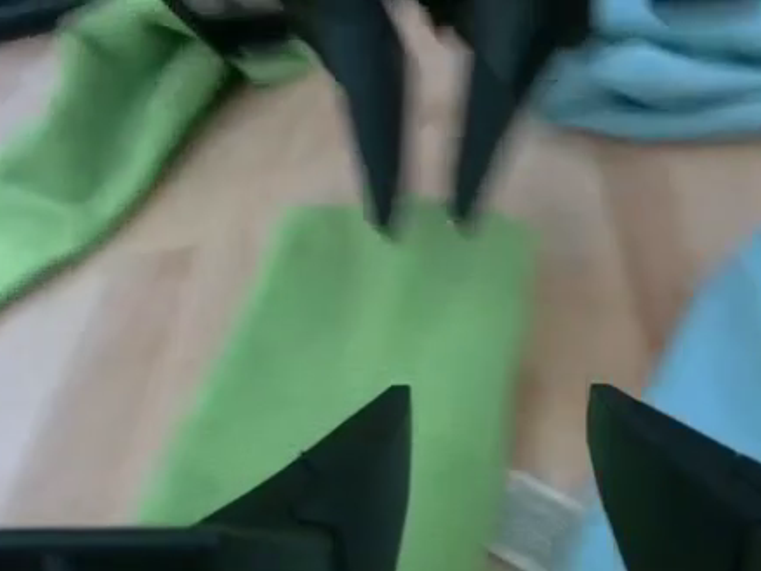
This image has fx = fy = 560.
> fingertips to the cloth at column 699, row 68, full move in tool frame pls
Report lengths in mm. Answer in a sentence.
It's 88 mm right, 72 mm up and 146 mm forward in the gripper's frame.
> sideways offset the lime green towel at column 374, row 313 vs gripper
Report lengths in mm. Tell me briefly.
From here, 40 mm left.
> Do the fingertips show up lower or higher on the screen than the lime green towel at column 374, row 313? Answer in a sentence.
The fingertips are lower in the shot.
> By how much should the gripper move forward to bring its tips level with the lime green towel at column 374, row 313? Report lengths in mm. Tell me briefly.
110 mm or so.
